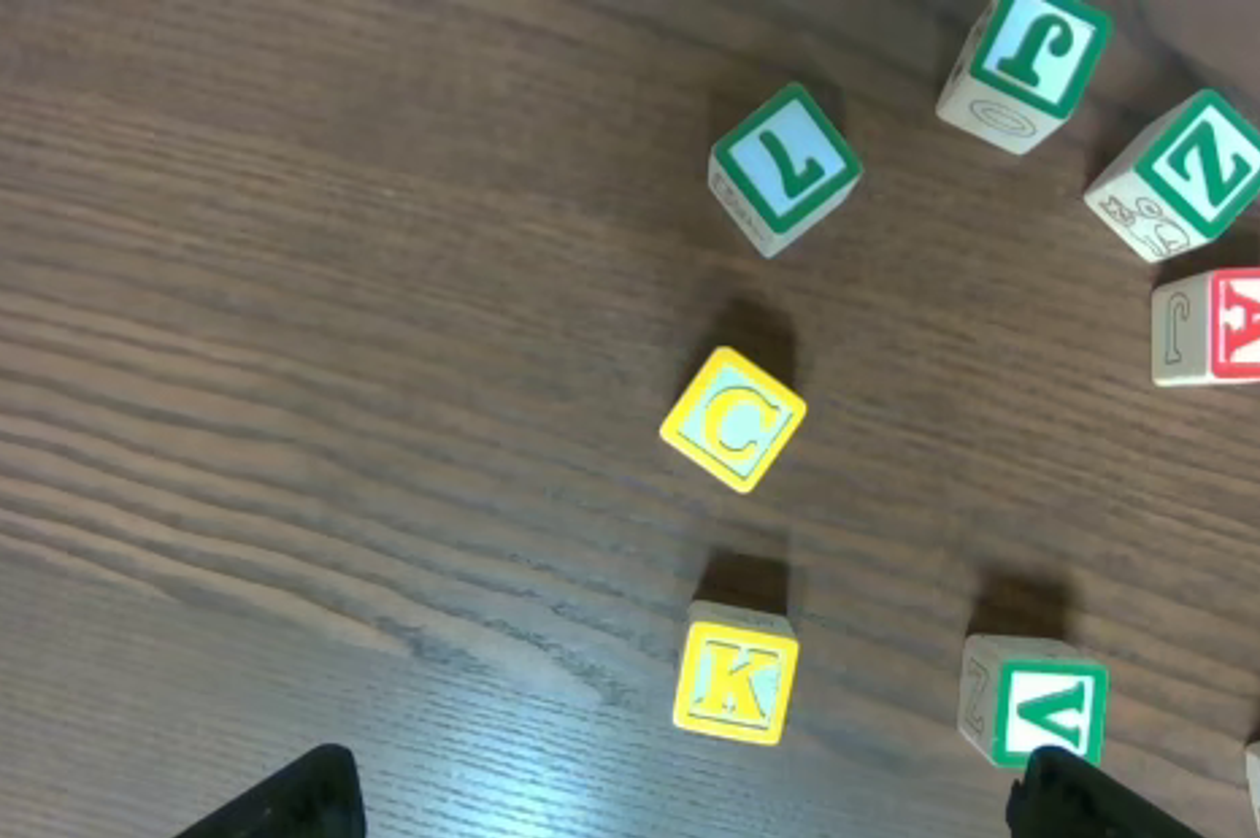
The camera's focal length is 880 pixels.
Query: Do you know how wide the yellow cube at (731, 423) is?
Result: 30 mm
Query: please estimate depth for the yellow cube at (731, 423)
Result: 234 mm
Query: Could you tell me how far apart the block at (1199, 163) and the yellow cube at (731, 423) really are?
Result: 141 mm
